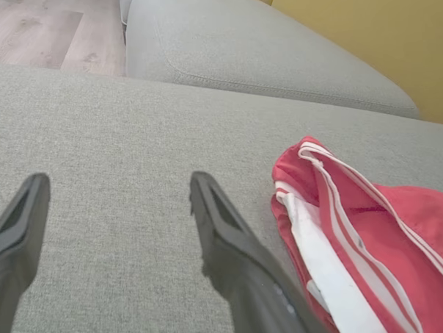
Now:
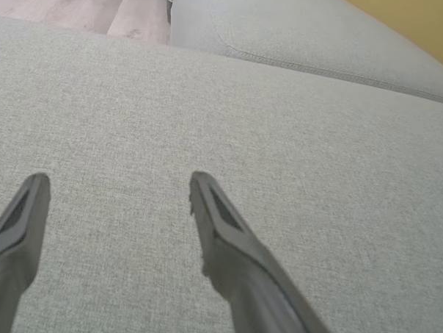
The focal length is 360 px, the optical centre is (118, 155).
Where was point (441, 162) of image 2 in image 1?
[376, 178]
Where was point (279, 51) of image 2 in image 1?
[225, 72]
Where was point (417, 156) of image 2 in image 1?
hidden
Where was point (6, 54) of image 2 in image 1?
out of view
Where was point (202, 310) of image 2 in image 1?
out of view
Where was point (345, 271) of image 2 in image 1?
hidden
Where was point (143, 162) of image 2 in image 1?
[80, 209]
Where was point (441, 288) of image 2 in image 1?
hidden
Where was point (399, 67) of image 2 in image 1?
[339, 79]
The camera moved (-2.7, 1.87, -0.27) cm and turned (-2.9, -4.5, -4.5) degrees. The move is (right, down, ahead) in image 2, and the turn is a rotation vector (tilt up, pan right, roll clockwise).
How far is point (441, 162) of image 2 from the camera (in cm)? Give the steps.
Match in image 1: (376, 178)
Lens distortion: too large to triangulate
Depth: about 31.4 cm
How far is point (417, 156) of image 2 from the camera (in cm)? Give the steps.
Match in image 1: hidden, so can't triangulate
Depth: about 31.5 cm
